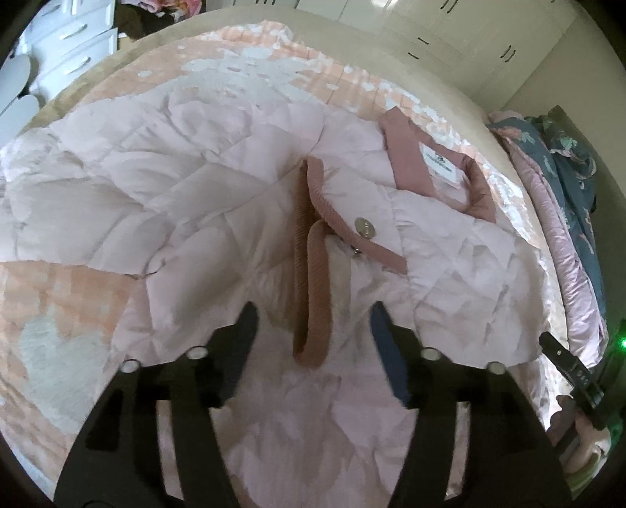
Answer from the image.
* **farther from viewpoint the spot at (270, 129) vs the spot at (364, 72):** the spot at (364, 72)
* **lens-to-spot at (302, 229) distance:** 15 centimeters
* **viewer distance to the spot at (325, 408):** 12 centimeters
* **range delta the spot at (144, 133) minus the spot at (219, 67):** -13 centimeters
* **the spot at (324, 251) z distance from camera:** 13 centimeters
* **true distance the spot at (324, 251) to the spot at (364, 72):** 47 centimeters
